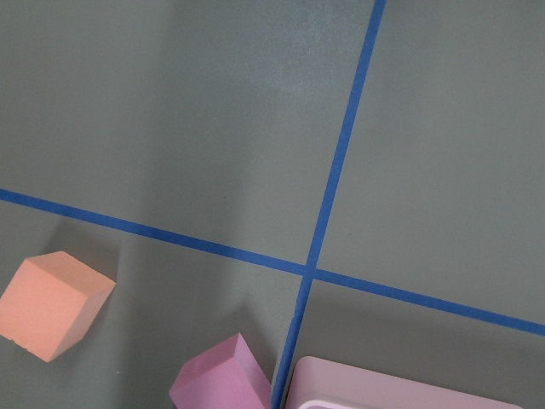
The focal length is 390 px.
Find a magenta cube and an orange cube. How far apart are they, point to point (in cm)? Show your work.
Magenta cube: at (222, 375), depth ≈ 31.1 cm
Orange cube: at (53, 302), depth ≈ 31.0 cm
Difference in the image plane ≈ 14.6 cm
Depth difference = 31.1 − 31.0 = 0.1 cm
Distance = √(difference in the image plane² + depth difference²) = √(14.6² + 0.1²) = 14.6 cm
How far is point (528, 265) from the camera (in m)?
0.371
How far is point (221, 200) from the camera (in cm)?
36.7
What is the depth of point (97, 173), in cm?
36.6
